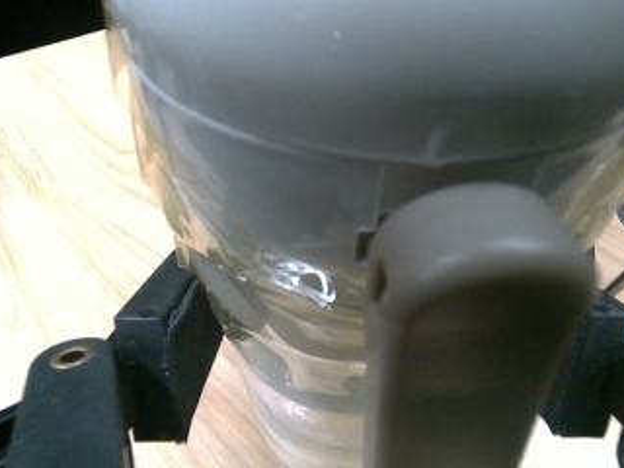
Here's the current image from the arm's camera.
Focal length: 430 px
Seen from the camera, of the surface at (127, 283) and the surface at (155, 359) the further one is the surface at (127, 283).
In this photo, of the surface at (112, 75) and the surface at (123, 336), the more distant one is the surface at (112, 75).
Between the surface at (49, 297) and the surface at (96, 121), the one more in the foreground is the surface at (49, 297).
